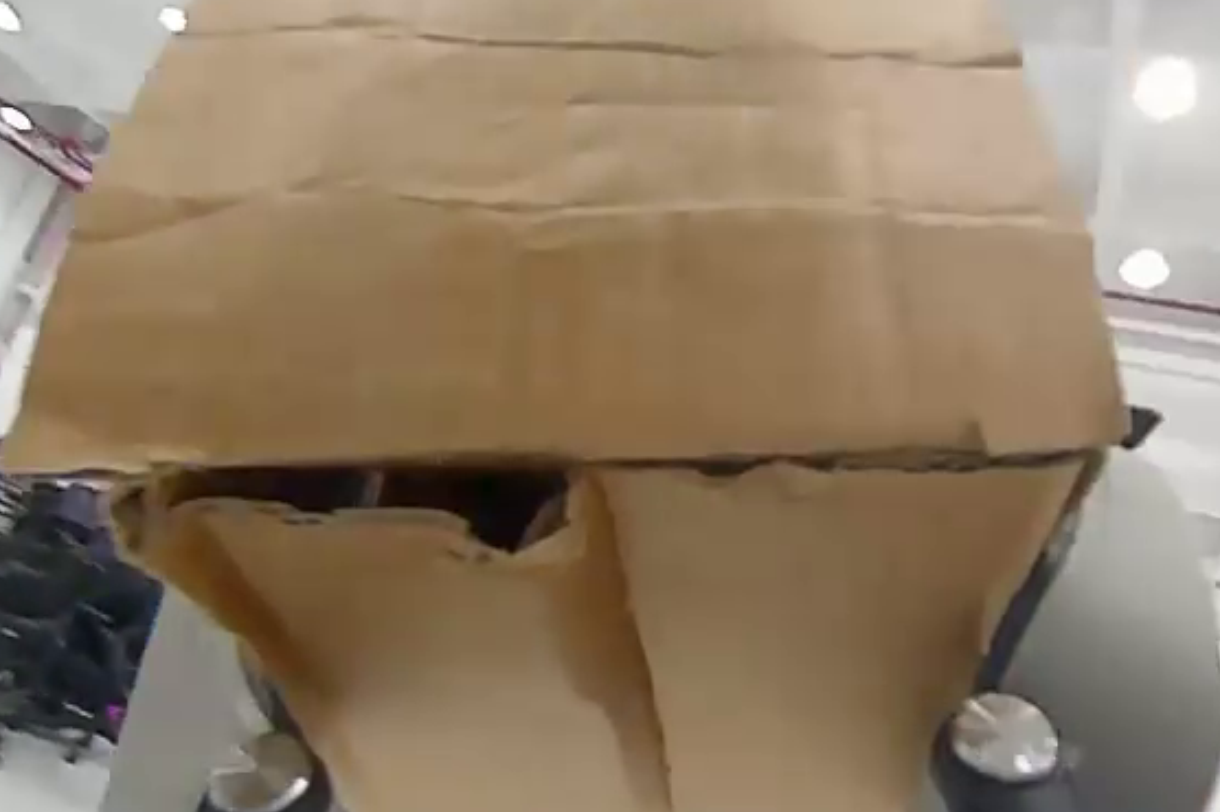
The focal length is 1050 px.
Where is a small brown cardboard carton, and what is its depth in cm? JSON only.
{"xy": [593, 339], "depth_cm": 7.5}
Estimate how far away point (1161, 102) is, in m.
4.584
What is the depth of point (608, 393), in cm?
7.4
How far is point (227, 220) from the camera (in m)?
0.081
